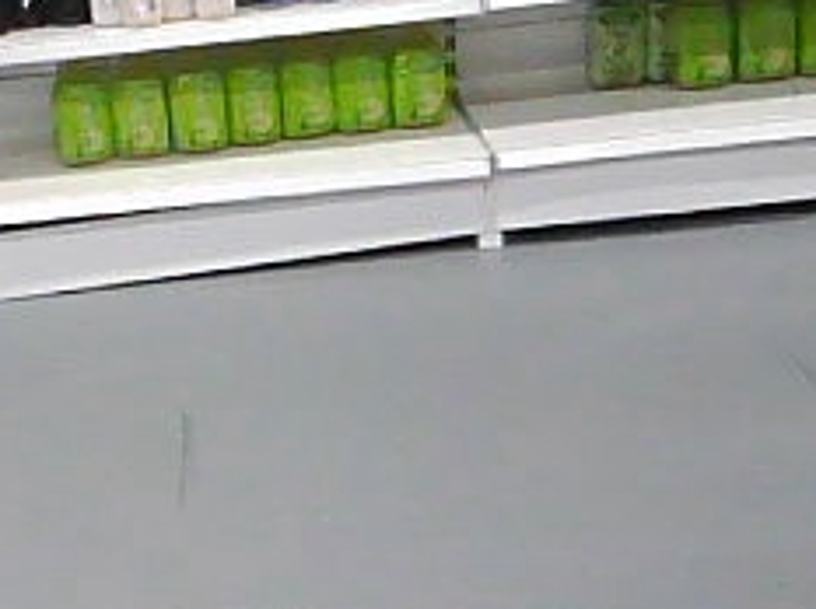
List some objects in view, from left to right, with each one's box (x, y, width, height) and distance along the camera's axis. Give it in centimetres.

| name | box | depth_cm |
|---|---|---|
| green snack bag | [53, 66, 63, 98] | 294.8 |
| green snack bag | [112, 66, 60, 92] | 294.0 |
| green snack bag | [224, 60, 56, 87] | 295.2 |
| green snack bag | [588, 0, 60, 88] | 301.2 |

